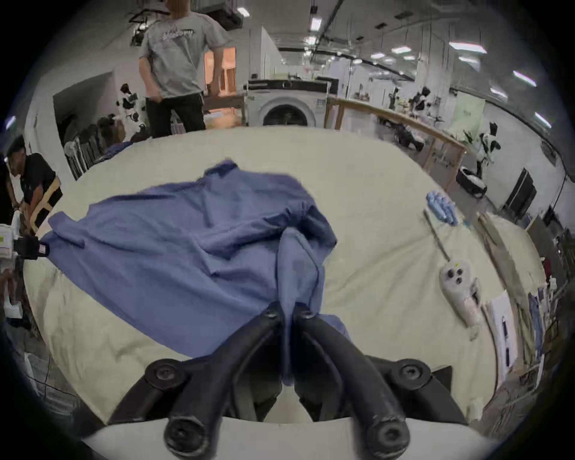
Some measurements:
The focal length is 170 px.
what depth is point (x=344, y=216) at
Report lengths in inches.

Roughly 12.2 inches

Tell me how far into the scene point (x=360, y=337) sits, measured from the camera. Report lengths in inches.

Roughly 6.6 inches

Can you see whether point (x=362, y=181) or point (x=396, y=258) is farther from the camera?

Point (x=362, y=181)

Of the two, point (x=225, y=186) and point (x=208, y=298), which one is farther back?

Point (x=225, y=186)

What's the range from the camera to point (x=157, y=245)? Report lengths in inches.

Roughly 9.8 inches

If you stretched a string from point (x=396, y=258) straight to point (x=225, y=186), how long would it be? Report lengths in inches.

Roughly 13.4 inches

Determine the distance from point (x=157, y=245) to point (x=360, y=337). Report lengths in inches.

Roughly 13.7 inches

